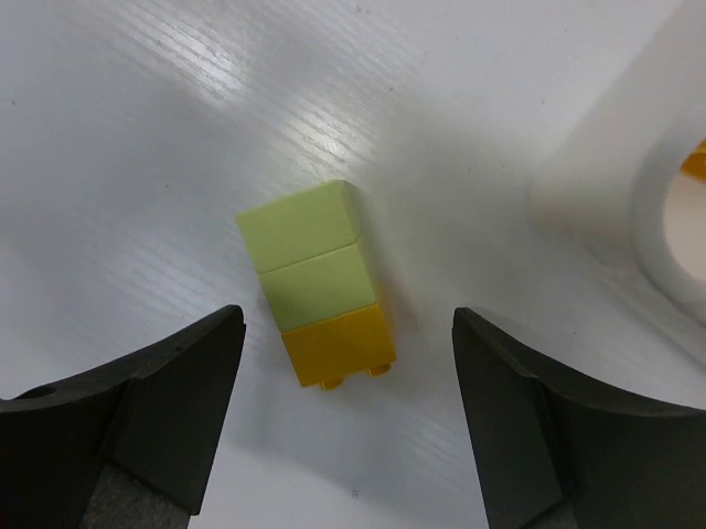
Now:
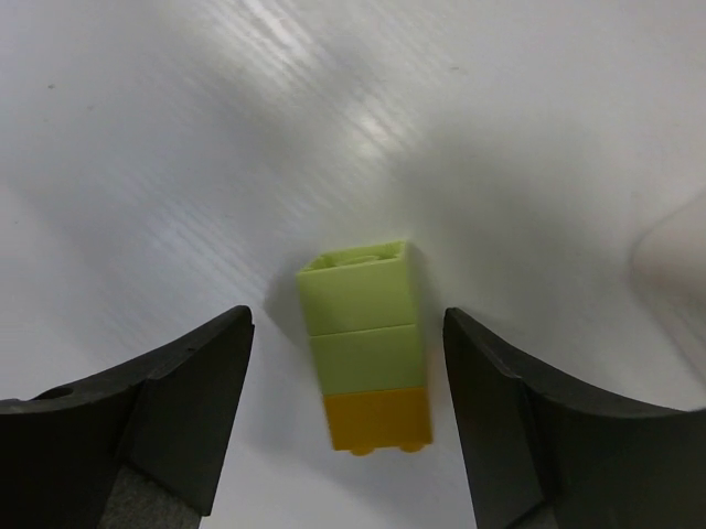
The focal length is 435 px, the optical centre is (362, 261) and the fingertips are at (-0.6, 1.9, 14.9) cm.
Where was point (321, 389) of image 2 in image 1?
[279, 328]
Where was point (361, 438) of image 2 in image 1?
[327, 370]
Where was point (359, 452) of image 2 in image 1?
[328, 384]
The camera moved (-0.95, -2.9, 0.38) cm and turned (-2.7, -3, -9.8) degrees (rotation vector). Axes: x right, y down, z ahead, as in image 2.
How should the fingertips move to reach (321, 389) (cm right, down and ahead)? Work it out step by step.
In image 1: (279, 328)
Lens distortion: small
Without the rotation = (279, 328) rotated by (2.7, 3, 9.8) degrees = (294, 294)
Disparity in y = 294 − 389 = -95 px
Pixels from centre = 294 − 261 = 33 px
Depth = (focal length × move down − pixels from centre × move ahead) / disparity = (435 × (-2.9) − 33 × 0.38) / (-95) = (-1261.5 − 12.54) / (-95) = -1274.04 / (-95) = 13.4 cm
Right of the camera = (x − centre x) × depth / focal length = (321 − 362) × 13.4 / 435 = -1.3 cm
Down from the camera = (y − centre y) × depth / focal length = (389 − 261) × 13.4 / 435 = 3.9 cm
Offset = (right, down, depth) − fingertips = (-1.3, 3.9, 13.4) − (-0.6, 1.9, 14.9) = (-0.7, 2.0, -1.5) cm
Would the fingertips close on that exact spot? maybe
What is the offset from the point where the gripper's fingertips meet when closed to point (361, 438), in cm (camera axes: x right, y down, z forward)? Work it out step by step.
In image 1: (327, 370)
Lens distortion: small
Without the rotation = (327, 370) rotated by (2.7, 3, 9.8) degrees = (334, 343)
Disparity in y = 343 − 438 = -95 px
Pixels from centre = 343 − 261 = 82 px
Depth = (focal length × move down − pixels from centre × move ahead) / disparity = (435 × (-2.9) − 82 × 0.38) / (-95) = (-1261.5 − 31.16) / (-95) = -1292.66 / (-95) = 13.6 cm
Right of the camera = (x − centre x) × depth / focal length = (361 − 362) × 13.6 / 435 = 0.0 cm
Down from the camera = (y − centre y) × depth / focal length = (438 − 261) × 13.6 / 435 = 5.5 cm
Offset = (right, down, depth) − fingertips = (0.0, 5.5, 13.6) − (-0.6, 1.9, 14.9) = (0.6, 3.6, -1.3) cm
Would the fingertips close on that exact spot? maybe
